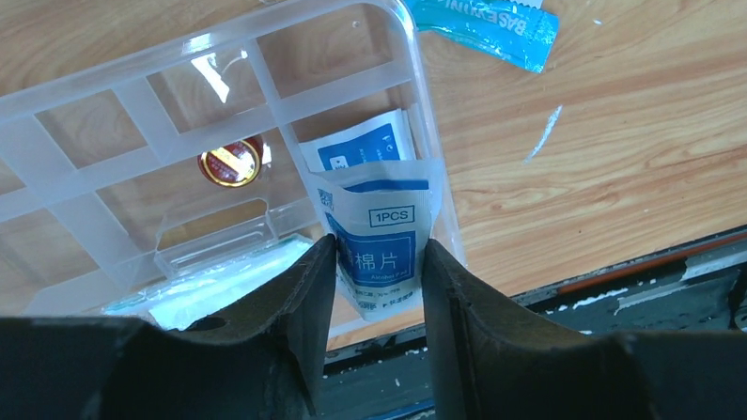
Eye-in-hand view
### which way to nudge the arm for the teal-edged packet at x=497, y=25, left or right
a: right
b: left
a

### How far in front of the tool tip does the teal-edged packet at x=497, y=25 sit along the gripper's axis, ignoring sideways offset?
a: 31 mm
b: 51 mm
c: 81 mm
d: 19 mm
c

